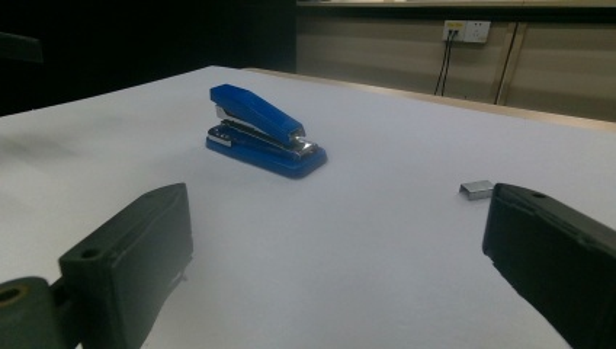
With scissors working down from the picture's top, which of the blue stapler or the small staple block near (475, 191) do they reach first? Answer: the blue stapler
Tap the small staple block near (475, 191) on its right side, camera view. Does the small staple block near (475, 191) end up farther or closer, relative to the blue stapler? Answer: closer
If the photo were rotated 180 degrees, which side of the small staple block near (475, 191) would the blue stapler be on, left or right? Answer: right
